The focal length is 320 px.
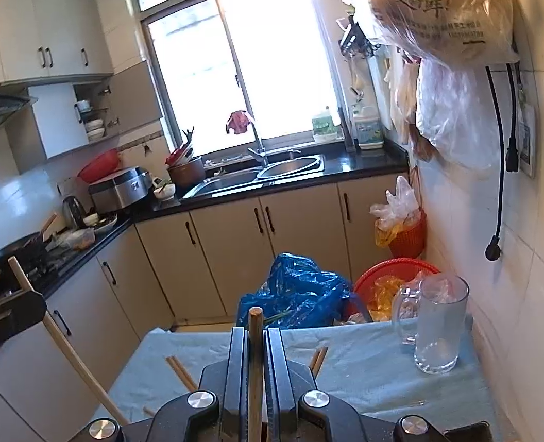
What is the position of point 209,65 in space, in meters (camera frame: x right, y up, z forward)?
(-0.391, 1.032, 1.880)

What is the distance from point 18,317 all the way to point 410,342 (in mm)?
531

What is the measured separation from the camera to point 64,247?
136.5 cm

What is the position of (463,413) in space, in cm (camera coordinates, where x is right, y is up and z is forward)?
(29.1, -27.1, 33.8)

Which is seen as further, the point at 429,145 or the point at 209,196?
the point at 209,196

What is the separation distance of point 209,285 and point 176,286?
21.5 cm

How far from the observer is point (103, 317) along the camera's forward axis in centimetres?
126.5

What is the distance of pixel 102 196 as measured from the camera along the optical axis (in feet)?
5.134

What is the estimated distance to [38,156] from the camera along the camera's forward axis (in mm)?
1317

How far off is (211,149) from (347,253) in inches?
45.39

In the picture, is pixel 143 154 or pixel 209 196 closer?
pixel 209 196

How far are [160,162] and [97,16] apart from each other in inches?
48.12

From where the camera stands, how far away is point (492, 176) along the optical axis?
48.6cm

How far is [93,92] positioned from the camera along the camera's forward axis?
1861 mm

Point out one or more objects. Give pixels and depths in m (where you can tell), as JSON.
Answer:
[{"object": "glass mug", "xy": [438, 332]}, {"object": "red basket", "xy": [391, 277], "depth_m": 0.939}, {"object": "dark phone", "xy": [475, 436]}]

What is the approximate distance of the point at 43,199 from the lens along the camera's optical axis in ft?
5.072

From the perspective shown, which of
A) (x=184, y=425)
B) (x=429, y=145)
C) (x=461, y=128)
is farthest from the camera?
(x=429, y=145)

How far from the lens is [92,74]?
1.618 meters
